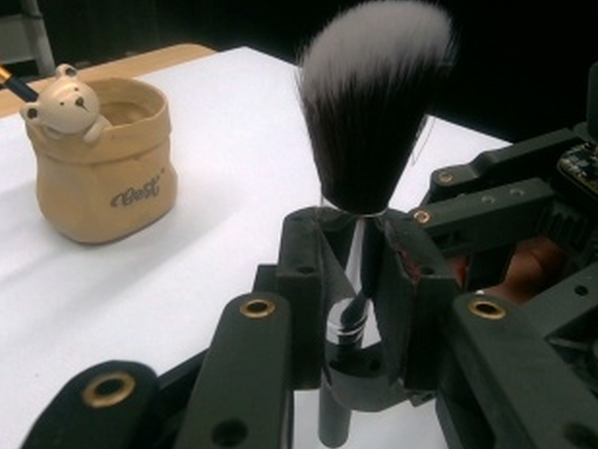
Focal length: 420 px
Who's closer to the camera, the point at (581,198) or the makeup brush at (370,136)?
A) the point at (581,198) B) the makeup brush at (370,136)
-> B
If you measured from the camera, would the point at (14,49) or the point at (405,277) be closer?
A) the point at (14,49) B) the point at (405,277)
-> B
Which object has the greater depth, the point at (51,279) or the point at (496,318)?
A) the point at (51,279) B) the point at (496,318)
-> A
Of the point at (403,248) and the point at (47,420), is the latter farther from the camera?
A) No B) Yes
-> A
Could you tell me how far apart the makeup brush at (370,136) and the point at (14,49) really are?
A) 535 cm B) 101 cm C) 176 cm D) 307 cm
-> C
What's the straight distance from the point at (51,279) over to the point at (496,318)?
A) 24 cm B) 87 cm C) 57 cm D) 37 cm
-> A
